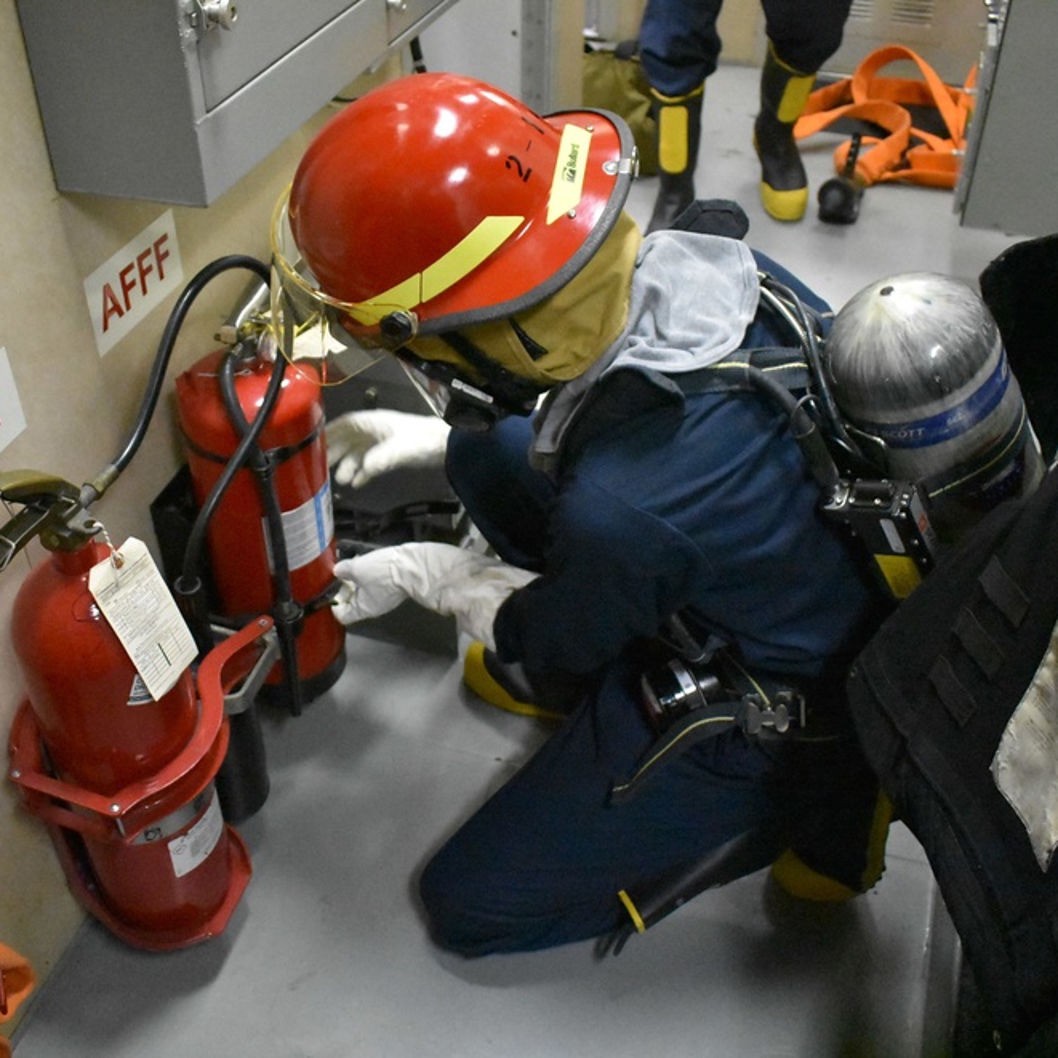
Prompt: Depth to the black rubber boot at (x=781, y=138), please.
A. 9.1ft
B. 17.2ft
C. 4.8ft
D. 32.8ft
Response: A.

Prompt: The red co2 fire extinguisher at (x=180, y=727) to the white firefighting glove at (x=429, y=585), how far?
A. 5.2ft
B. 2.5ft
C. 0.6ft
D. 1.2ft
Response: D.

